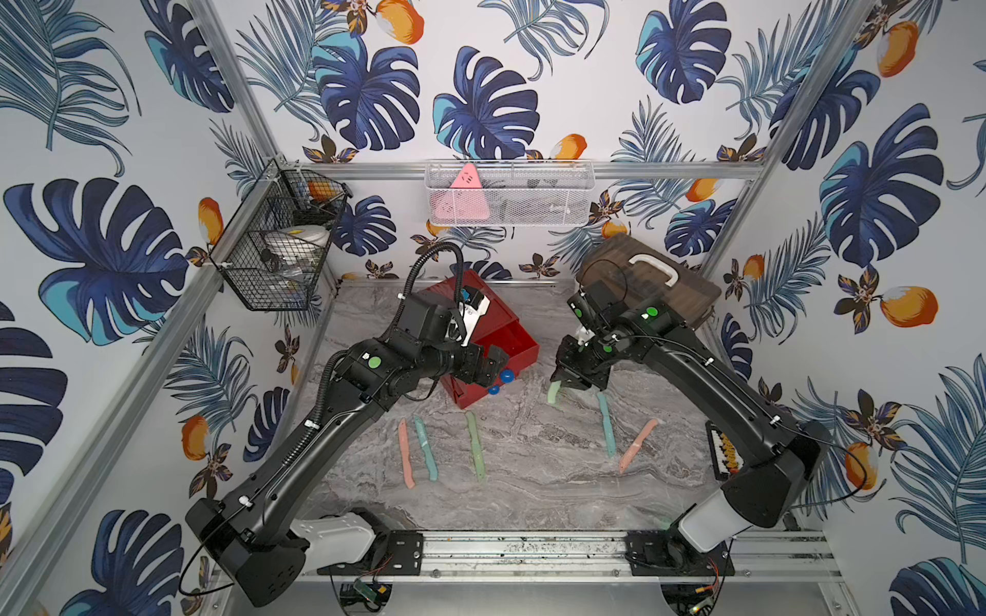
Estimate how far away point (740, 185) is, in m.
1.00
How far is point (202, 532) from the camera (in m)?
0.38
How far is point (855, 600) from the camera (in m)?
0.71
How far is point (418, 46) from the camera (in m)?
0.76
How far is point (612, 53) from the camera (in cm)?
77.4
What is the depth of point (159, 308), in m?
0.63
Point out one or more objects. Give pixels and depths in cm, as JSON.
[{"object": "aluminium front rail", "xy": [448, 555], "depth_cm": 77.3}, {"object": "black wire basket", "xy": [273, 251], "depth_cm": 83.0}, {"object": "pink triangle item", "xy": [466, 200], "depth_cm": 91.7}, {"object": "white object in basket", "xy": [302, 246], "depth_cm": 82.0}]
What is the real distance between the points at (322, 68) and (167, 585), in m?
0.99
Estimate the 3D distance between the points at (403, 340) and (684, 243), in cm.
99.5
